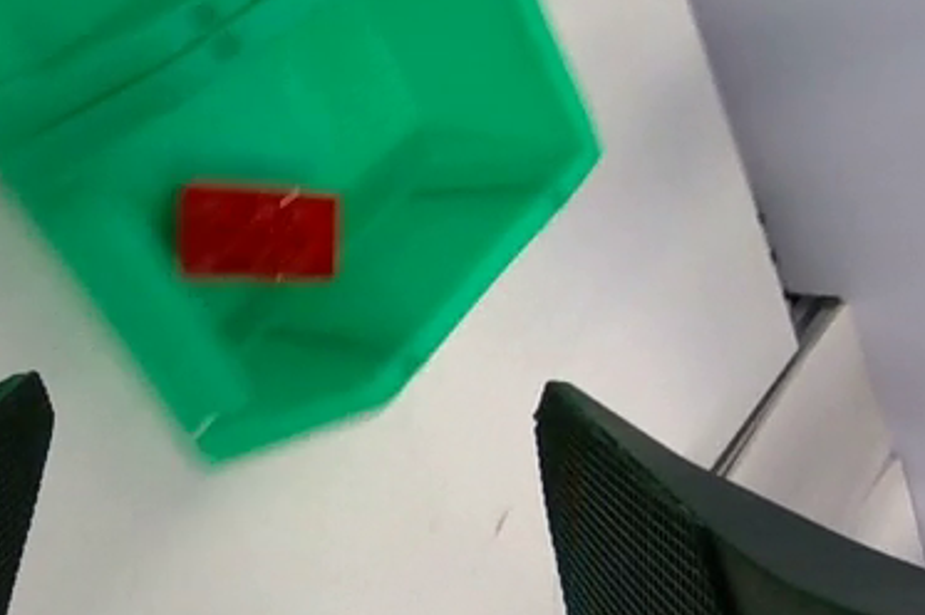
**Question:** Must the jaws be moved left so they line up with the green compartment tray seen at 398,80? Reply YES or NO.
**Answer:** NO

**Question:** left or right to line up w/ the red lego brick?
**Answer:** Aligning the TCP with the red lego brick requires a shift to the left.

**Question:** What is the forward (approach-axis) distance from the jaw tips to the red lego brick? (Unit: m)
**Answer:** Along where the gripper points, the separation between its tips and the red lego brick is 0.143 meters.

